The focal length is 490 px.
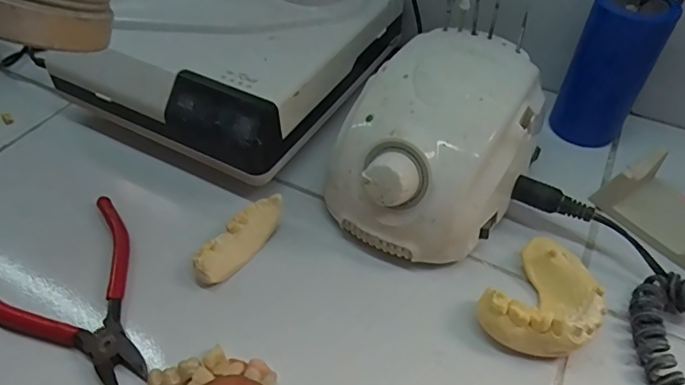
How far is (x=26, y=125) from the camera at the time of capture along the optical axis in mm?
375

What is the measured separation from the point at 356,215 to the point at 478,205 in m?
0.069

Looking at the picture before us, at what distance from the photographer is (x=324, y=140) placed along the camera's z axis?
1.201 ft

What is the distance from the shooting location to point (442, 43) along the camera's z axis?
12.28 inches

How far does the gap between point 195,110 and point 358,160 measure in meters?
0.110

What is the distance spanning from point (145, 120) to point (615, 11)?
1.010 ft

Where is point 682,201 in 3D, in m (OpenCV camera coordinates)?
(0.218, 0.006, 0.313)

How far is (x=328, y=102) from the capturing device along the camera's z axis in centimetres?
34.7

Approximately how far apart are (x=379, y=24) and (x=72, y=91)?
229 millimetres

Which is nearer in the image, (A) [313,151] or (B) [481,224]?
(B) [481,224]

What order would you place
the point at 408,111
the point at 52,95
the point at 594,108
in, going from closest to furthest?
the point at 408,111 < the point at 594,108 < the point at 52,95

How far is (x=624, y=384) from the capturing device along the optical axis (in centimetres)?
24.5

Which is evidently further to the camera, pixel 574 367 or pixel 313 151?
pixel 313 151

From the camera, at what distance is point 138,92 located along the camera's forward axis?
32.8cm

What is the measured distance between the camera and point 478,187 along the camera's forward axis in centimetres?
26.5

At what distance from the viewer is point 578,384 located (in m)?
0.246

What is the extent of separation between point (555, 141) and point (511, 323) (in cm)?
17.1

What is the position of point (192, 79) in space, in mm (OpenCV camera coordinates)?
(-95, -72, 310)

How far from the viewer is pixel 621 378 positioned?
24.8 centimetres

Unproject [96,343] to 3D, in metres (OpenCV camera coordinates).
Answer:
(-0.126, 0.078, 0.251)

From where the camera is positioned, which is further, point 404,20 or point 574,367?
point 404,20

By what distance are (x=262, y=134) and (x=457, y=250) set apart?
13.3 centimetres

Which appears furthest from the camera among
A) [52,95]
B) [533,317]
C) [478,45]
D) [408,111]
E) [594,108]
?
[52,95]
